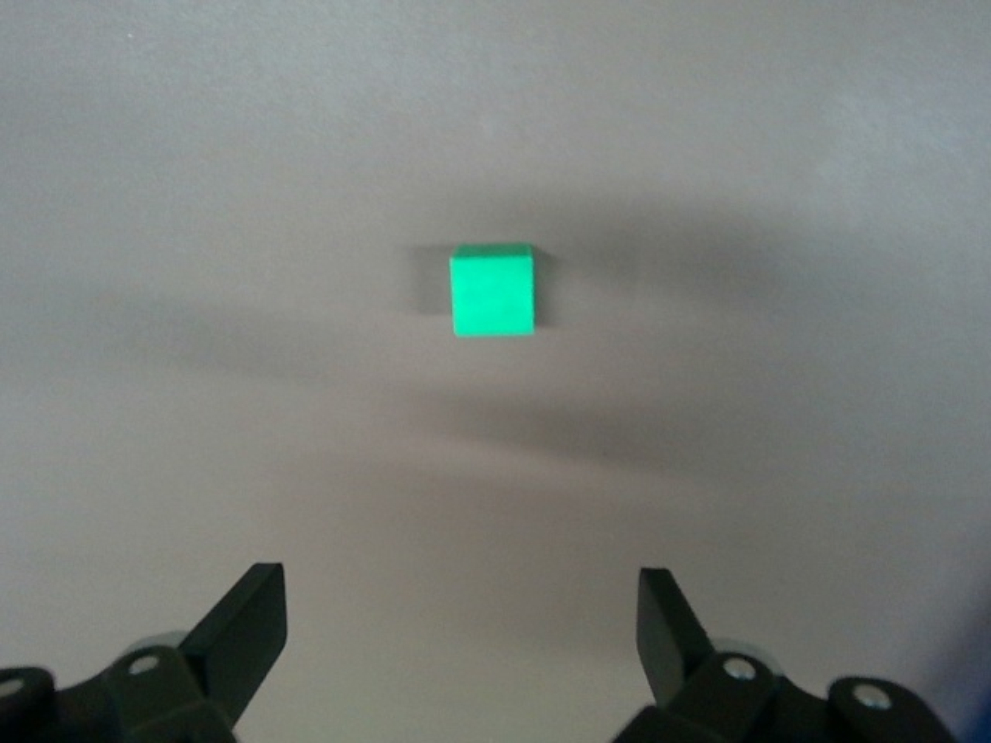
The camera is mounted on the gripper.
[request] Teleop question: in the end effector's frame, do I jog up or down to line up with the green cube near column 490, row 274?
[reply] up
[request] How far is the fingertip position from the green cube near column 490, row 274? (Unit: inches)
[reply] 5.3 in
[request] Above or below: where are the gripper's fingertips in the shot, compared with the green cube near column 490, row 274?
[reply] below
